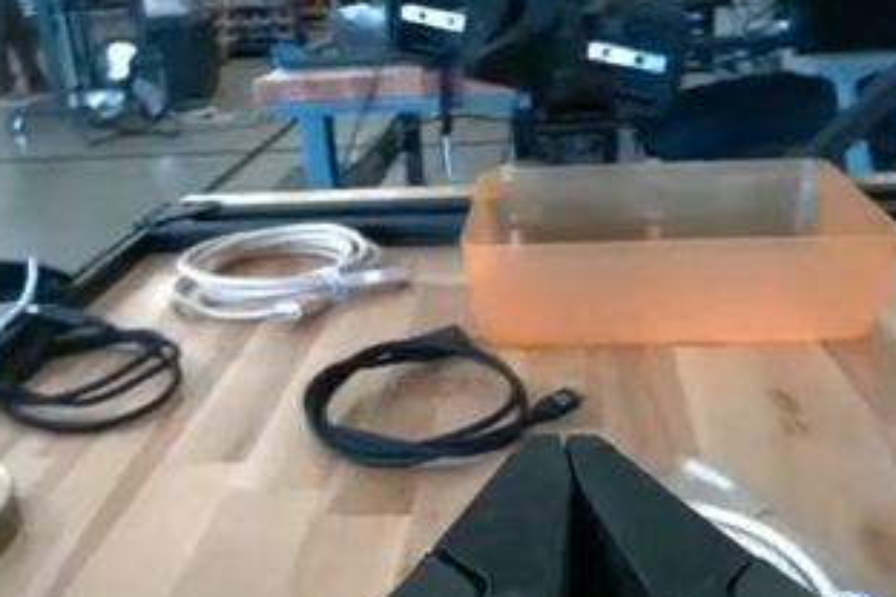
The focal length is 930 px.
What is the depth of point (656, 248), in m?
0.52
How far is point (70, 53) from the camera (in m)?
4.72
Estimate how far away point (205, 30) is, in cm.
469.8
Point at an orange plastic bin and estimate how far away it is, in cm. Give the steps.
Position in the image: (699, 254)
Edge pixels: (463, 256), (894, 250)
Apparent size = sqrt((894 - 463)^2 + (256 - 250)^2) = 431 px
Physical size ≈ 24.3 cm
Depth = focal length * physical size / apparent size = 930 * 24.3 / 431 = 52.4 cm
